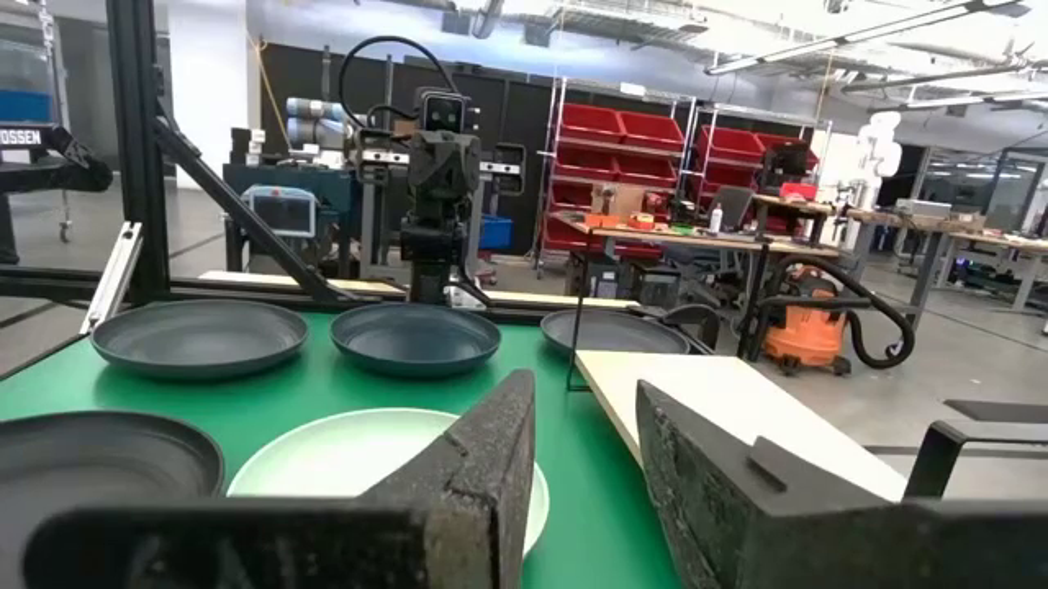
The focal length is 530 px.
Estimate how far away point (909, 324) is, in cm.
308.5
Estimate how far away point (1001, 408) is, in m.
2.826
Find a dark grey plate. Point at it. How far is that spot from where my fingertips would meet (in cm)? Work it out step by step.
Where the fingertips would meet: at (577, 387), depth ≈ 10.9 cm
Dark grey plate: at (410, 341), depth ≈ 62.2 cm
Forward = object depth - fingertip depth = 62.2 - 10.9 = 51.3 cm
Right of the fingertips ≈ -14.6 cm
Down from the fingertips ≈ 3.3 cm
Total distance = √(forward² + right² + down²) = √(51.3² + (-14.6)² + 3.3²) = 53.4 cm
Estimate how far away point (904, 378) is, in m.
3.099
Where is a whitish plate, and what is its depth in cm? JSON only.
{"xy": [339, 452], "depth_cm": 37.7}
